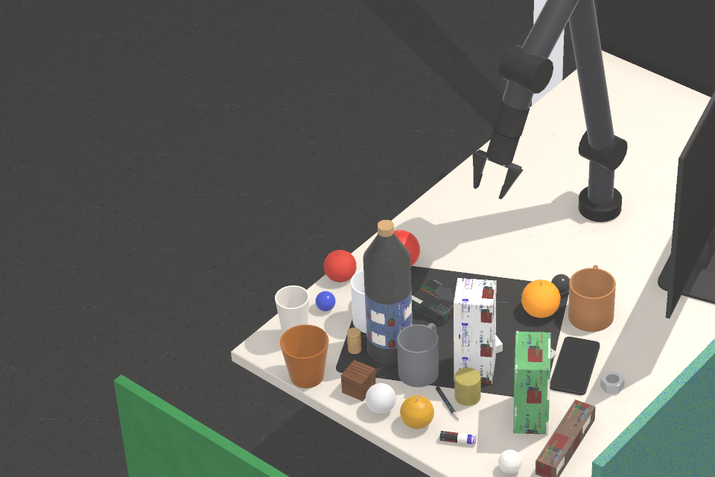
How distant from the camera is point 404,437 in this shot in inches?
151.40

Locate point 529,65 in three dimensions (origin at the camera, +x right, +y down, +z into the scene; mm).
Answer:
(309, -310, 3774)

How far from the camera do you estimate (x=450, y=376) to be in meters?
3.960

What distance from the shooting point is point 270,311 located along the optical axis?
16.995ft

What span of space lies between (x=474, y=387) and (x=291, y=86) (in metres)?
2.161

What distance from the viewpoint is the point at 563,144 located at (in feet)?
14.690

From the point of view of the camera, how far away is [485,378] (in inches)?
154.80

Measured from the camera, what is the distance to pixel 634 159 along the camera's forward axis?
4431mm

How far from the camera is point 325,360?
3.927 m

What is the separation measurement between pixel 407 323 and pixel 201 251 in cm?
150.5

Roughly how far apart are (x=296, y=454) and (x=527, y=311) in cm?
96.6

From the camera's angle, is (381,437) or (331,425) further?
(331,425)

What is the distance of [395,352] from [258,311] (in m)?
1.251

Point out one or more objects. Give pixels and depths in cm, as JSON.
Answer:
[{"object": "box", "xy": [434, 301], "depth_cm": 407.8}]

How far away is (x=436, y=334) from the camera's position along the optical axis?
391.7cm

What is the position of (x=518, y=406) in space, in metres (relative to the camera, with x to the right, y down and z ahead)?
(0.291, 0.304, 3.795)

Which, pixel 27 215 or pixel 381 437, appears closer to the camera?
pixel 381 437

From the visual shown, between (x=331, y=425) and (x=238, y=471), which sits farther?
(x=331, y=425)
